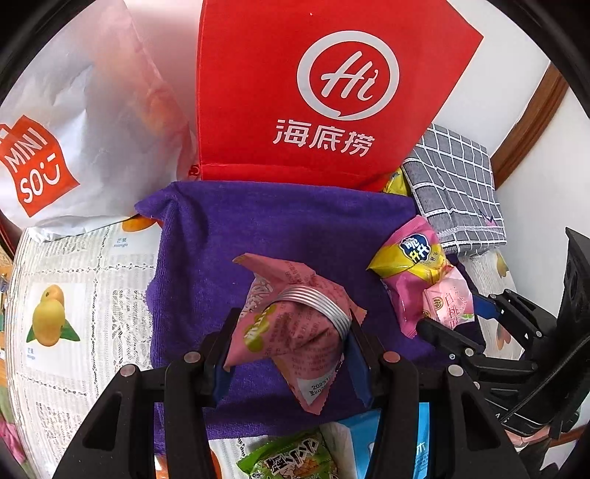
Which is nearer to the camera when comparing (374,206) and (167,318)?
(167,318)

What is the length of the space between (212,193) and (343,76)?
6.03 inches

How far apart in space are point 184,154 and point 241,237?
0.367 feet

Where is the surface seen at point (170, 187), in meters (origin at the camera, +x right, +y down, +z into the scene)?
(-0.107, -0.061, 0.176)

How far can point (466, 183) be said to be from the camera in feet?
1.034

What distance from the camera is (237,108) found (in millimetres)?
144

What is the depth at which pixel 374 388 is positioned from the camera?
0.062m

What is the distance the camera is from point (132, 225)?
0.193 metres

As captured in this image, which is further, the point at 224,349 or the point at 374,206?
the point at 374,206

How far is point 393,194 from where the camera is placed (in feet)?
0.845

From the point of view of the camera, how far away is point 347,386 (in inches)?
6.43

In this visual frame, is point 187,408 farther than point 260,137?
No

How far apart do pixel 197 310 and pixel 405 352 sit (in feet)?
0.663

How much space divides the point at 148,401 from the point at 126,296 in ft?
0.460

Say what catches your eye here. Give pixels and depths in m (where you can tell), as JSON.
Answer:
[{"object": "white plastic shopping bag", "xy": [92, 122]}, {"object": "fruit-printed table cover", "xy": [85, 294]}, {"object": "silver ribbed seal", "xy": [318, 302], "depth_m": 0.089}]

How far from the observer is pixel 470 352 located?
103 millimetres

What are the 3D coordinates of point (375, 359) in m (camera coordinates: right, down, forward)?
(0.031, 0.038, 0.073)

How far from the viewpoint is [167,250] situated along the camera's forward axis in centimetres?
16.0
